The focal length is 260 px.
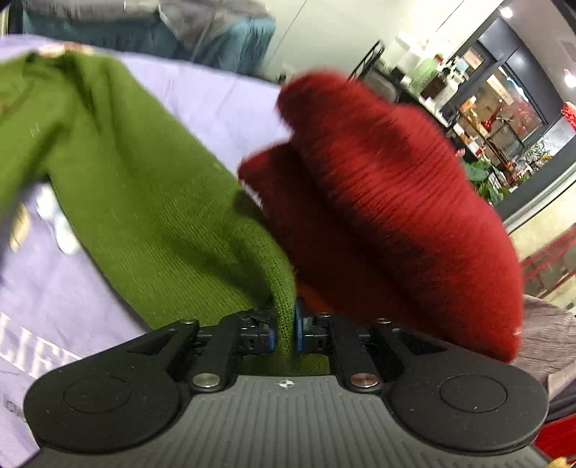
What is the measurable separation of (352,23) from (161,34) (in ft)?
2.819

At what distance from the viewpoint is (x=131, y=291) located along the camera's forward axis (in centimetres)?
15.4

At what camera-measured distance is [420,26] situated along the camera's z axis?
82.6 centimetres

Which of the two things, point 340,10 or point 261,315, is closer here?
point 261,315

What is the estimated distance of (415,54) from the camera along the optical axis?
0.631 m

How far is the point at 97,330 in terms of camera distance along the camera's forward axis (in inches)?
5.63

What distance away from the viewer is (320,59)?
1134mm

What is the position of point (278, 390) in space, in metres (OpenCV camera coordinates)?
(-0.003, 0.035, 0.053)

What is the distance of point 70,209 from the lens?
16.7 centimetres

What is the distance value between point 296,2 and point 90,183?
51.90 inches

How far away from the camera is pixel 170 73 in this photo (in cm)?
33.8

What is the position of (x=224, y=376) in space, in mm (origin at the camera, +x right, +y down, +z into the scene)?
(-16, 34, 56)

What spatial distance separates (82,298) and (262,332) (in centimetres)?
15.4

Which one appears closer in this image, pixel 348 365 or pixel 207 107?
pixel 348 365

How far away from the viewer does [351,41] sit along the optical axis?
101.5cm

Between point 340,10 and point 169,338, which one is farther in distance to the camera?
point 340,10

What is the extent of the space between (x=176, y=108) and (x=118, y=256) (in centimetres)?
22.8
